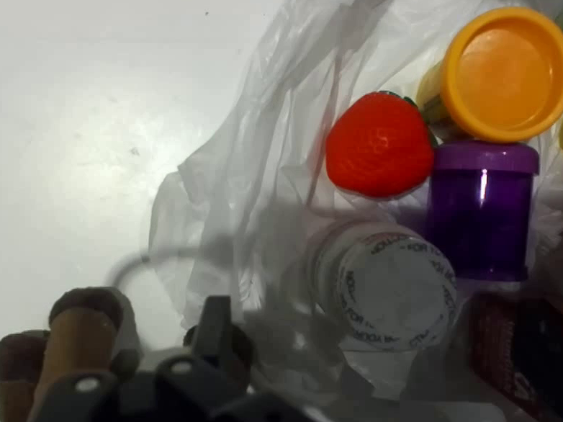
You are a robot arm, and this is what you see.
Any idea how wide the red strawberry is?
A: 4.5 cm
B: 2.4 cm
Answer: A: 4.5 cm
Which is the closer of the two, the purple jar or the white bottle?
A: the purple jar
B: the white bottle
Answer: B: the white bottle
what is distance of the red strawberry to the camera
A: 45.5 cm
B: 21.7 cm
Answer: B: 21.7 cm
